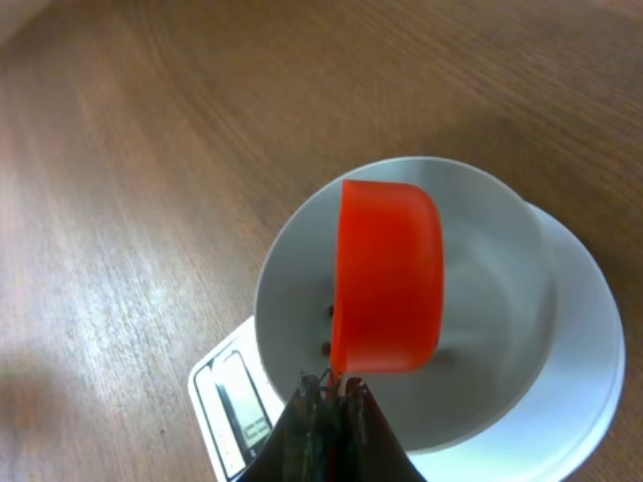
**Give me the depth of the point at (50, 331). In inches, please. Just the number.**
14.6

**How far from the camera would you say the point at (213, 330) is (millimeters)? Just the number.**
301

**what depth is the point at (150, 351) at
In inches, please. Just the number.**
12.4

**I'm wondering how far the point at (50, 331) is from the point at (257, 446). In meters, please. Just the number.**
0.238

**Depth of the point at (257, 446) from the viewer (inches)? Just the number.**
9.2

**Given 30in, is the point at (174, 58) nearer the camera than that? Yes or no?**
yes

